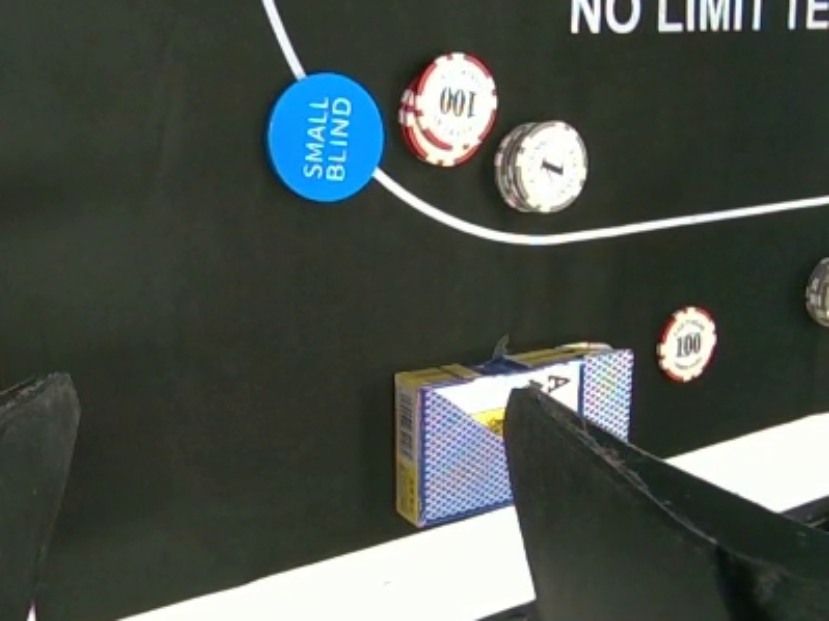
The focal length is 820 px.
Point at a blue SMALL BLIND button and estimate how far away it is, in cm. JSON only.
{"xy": [325, 136], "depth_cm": 32.2}
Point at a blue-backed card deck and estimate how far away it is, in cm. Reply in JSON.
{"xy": [458, 451], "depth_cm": 35.5}
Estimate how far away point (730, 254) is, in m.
0.436
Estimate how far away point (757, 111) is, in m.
0.426
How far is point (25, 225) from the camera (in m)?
0.287
